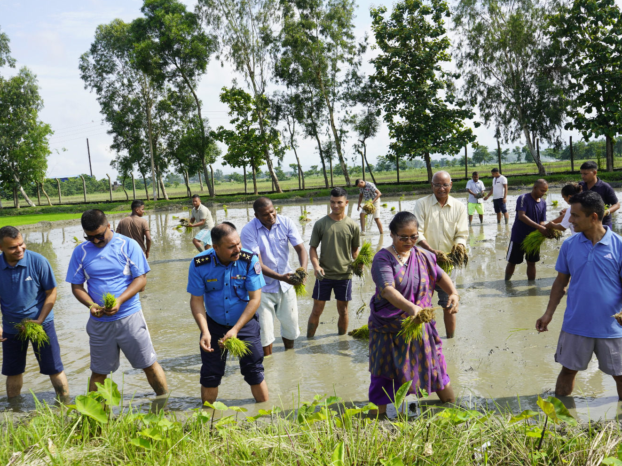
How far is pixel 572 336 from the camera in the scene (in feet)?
13.5

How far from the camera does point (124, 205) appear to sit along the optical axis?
126 feet

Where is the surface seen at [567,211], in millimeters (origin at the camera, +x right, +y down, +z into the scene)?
(3913, -333, 7764)

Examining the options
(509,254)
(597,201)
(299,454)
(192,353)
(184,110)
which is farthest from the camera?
(184,110)

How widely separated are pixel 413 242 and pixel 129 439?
2.47 meters

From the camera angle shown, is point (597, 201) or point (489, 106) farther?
point (489, 106)

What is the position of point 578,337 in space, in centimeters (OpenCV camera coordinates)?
(214, 84, 407)

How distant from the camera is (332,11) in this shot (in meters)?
37.3

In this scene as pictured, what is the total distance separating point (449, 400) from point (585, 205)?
192cm

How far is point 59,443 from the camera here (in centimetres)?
330

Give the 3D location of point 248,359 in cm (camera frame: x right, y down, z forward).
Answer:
(-54, 111, 446)

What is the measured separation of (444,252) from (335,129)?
3476 cm

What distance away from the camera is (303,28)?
3748 cm

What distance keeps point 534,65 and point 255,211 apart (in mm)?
37185

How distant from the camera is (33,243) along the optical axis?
2116 centimetres

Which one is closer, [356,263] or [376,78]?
[356,263]

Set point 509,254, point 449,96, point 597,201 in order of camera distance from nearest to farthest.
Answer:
1. point 597,201
2. point 509,254
3. point 449,96

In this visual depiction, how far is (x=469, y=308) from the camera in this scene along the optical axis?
25.0 ft

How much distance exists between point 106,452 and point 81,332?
17.3 ft

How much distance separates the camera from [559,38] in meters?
34.5

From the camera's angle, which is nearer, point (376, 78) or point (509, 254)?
point (509, 254)

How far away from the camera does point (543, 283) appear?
8.76 meters

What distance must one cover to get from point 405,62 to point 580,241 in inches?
1323
